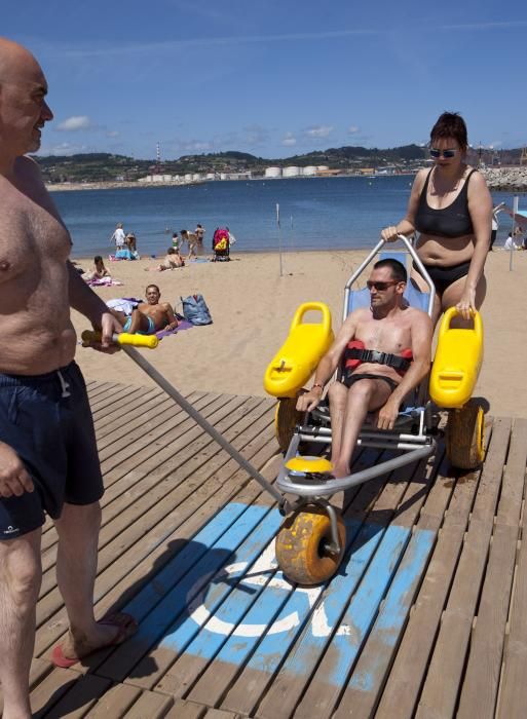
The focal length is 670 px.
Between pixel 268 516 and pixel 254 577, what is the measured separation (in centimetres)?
57

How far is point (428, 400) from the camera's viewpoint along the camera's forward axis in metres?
4.12

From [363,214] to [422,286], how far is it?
4196 centimetres

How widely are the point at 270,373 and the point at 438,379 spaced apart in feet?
3.27

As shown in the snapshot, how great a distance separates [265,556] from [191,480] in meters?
1.03

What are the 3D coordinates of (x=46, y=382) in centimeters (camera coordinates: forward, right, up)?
(207, -67, -7)

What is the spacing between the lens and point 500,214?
41188 mm

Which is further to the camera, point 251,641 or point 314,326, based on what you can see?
point 314,326

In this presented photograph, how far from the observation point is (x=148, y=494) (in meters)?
3.94

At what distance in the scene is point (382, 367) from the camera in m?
4.01

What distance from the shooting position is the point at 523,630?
2.63 metres

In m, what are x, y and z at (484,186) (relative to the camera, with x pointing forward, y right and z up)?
(4.15, 1.38, 1.08)

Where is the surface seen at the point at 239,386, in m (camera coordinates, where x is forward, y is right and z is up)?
(6.88, -0.24, -0.28)

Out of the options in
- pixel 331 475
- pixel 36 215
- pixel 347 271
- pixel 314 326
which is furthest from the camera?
pixel 347 271

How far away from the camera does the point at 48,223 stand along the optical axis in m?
2.02

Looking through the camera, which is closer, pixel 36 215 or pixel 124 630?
pixel 36 215

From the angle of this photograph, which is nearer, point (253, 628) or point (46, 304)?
point (46, 304)

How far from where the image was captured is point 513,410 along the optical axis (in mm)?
5852

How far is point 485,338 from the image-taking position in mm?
8461

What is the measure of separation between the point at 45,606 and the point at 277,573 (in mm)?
1039

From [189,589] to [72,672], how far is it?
0.63 metres

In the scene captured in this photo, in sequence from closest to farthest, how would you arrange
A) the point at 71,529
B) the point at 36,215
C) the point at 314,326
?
1. the point at 36,215
2. the point at 71,529
3. the point at 314,326

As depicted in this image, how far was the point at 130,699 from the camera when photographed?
236 centimetres
